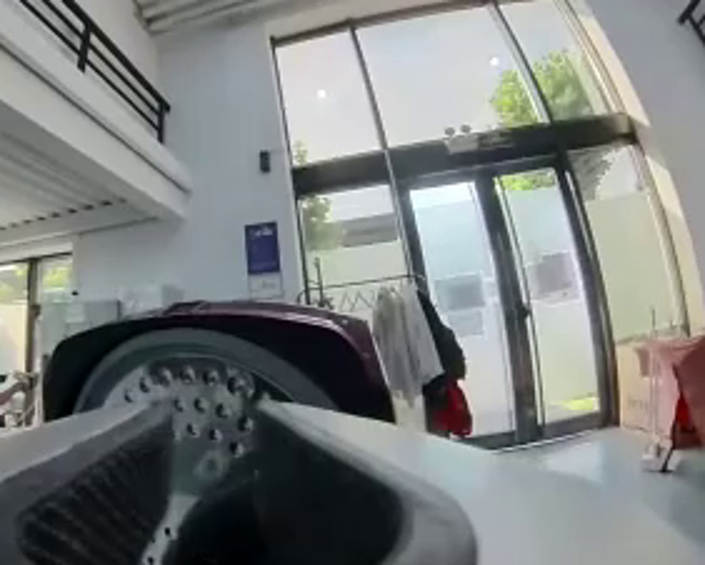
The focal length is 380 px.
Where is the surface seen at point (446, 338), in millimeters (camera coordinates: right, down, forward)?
(675, 402, 2875)

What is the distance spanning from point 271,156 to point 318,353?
3.403 metres

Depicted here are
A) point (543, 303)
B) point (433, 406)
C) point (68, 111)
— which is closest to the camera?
point (68, 111)

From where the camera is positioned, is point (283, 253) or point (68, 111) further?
point (283, 253)

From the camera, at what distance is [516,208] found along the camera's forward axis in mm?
3511

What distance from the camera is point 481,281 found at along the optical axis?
3.432 meters

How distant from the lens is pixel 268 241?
10.505ft

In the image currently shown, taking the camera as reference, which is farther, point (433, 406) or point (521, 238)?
point (521, 238)

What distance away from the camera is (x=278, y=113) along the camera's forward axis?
11.132 ft

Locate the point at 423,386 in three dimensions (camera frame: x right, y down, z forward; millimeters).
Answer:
(516, 728, 2816)

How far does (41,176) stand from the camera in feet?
7.605

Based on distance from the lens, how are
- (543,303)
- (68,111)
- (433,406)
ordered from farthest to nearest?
(543,303)
(433,406)
(68,111)

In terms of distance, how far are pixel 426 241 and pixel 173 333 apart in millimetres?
3368

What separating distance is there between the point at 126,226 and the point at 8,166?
51.95 inches

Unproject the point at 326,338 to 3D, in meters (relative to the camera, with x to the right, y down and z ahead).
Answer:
(-0.014, 0.031, 0.211)

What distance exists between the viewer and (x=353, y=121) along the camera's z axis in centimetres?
359.8

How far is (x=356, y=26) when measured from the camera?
376.0cm

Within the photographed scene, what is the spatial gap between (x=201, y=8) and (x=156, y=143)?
1.944 m

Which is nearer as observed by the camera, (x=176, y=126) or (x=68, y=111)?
(x=68, y=111)

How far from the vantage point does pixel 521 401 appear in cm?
328.4

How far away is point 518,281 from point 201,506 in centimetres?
353.9

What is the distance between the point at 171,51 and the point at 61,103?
2552 millimetres

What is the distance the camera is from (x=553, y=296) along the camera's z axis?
11.164ft
